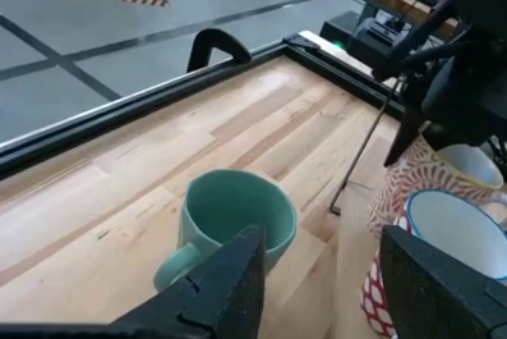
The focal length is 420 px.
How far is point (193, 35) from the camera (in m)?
2.849
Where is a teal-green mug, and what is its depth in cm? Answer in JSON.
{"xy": [233, 200], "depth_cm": 35.7}
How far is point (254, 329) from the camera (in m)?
0.090
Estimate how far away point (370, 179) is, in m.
0.583
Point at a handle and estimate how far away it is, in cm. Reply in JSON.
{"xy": [181, 260], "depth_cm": 28.2}
